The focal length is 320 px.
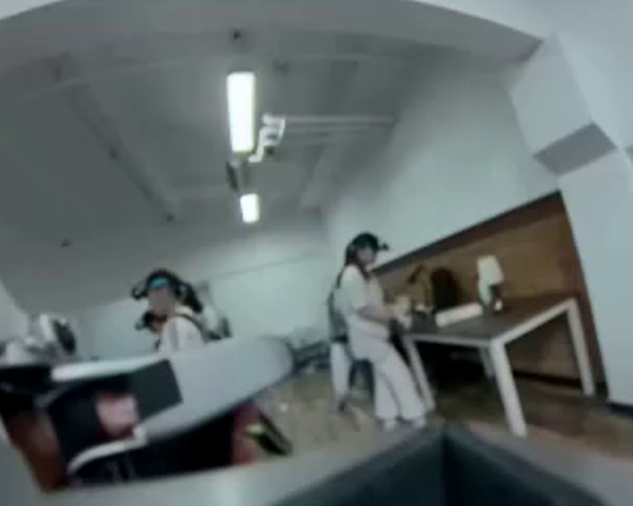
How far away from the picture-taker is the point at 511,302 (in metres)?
1.972

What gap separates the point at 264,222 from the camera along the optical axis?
700.0 cm

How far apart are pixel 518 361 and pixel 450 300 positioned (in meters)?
0.916

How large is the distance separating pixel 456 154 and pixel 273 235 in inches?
199.40

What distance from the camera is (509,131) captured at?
5.660 ft

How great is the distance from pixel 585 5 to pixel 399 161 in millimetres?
2379

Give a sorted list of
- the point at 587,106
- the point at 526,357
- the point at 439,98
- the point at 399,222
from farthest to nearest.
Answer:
the point at 399,222
the point at 439,98
the point at 526,357
the point at 587,106

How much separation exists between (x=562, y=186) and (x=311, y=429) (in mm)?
3066

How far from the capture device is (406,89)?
113.59 inches

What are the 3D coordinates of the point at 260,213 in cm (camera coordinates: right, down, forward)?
(-118.8, -81.4, 702.0)

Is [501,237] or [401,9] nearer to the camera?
[401,9]

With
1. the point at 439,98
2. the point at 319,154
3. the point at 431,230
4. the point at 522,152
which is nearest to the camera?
the point at 522,152

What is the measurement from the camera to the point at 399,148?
323.4cm

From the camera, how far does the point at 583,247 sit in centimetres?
126.7

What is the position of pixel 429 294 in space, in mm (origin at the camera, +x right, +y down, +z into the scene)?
(1279, 481, 3482)

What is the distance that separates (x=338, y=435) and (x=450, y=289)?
1.752 metres

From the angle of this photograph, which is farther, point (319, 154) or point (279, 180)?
point (279, 180)

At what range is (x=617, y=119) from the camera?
0.963 meters

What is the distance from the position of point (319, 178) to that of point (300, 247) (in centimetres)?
191.2

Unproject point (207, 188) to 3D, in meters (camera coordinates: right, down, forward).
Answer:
(-1.852, -1.064, 5.597)

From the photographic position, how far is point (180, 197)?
5657 millimetres

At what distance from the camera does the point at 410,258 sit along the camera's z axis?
3.768m
